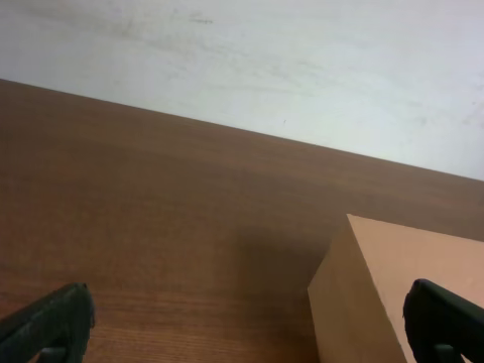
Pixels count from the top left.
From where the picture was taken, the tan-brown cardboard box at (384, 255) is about 24.2 cm away.
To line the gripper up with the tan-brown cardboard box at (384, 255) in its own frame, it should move 9.9 cm to the right and 8.3 cm down.
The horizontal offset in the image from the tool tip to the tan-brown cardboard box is 9.9 cm to the right.
